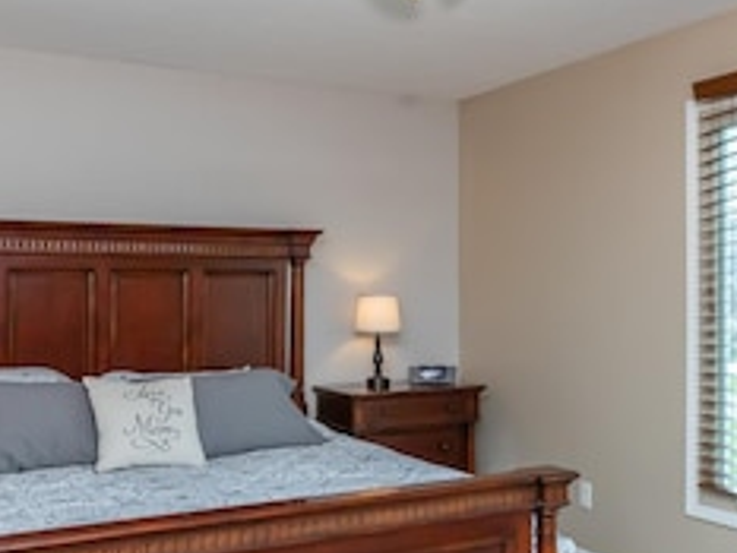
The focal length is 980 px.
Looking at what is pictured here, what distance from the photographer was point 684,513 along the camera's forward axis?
13.4 ft

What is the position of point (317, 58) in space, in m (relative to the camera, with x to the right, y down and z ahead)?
(-0.23, -1.02, 4.71)

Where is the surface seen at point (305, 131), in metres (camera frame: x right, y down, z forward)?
(-0.32, -0.76, 5.31)

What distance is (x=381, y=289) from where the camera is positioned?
5468 mm

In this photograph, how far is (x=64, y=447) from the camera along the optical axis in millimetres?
3581

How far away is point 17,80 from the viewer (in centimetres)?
463

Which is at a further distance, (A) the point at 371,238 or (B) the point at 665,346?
(A) the point at 371,238

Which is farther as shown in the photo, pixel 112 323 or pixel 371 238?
pixel 371 238

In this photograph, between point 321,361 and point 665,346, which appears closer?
point 665,346

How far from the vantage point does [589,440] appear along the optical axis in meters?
4.68

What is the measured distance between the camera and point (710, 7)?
3894mm

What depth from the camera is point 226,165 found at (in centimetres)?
509

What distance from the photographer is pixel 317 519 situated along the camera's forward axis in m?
2.71

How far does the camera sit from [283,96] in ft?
17.3

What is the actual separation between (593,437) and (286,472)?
1.85 metres

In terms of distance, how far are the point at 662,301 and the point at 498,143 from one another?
1546 millimetres

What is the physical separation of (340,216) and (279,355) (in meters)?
0.87

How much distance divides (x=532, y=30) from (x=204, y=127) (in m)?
1.76

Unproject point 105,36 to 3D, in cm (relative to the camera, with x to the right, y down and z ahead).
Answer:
(-112, -103, 438)

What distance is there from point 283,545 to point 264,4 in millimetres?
2162

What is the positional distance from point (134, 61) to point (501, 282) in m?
2.19
